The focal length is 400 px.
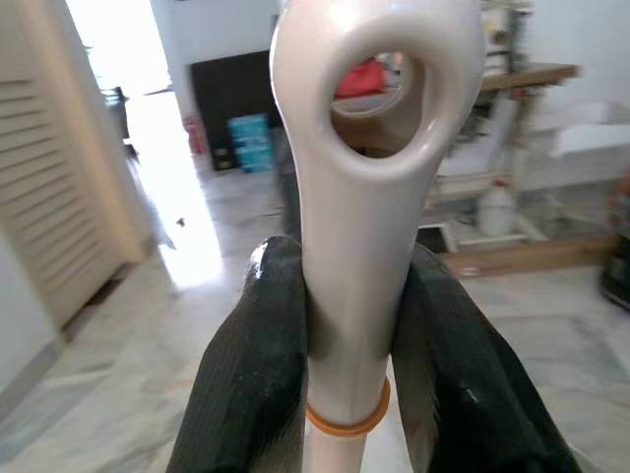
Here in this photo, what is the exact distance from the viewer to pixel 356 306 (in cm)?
7.5

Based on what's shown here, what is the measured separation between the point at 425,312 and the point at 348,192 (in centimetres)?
2.6

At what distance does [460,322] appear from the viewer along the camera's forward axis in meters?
0.066

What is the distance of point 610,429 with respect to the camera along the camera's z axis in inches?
33.66

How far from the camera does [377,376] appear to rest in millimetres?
94

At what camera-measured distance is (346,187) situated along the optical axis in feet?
0.204

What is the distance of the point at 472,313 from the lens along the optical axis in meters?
0.070

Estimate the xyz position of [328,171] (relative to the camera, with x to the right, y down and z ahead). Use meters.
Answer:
(0.001, -0.010, 0.062)

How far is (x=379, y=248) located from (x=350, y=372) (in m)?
0.036

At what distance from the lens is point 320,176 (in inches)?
2.48

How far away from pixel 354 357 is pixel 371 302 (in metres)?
0.017

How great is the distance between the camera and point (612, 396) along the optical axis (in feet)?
2.968

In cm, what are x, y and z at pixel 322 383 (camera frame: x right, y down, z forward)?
(0.1, 3.5, 9.3)

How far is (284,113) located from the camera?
0.061 meters

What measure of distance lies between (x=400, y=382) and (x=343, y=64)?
0.061m

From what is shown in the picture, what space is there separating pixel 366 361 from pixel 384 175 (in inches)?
1.78

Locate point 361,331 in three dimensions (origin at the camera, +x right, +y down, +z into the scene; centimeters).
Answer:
(0.8, 1.9, 8.0)
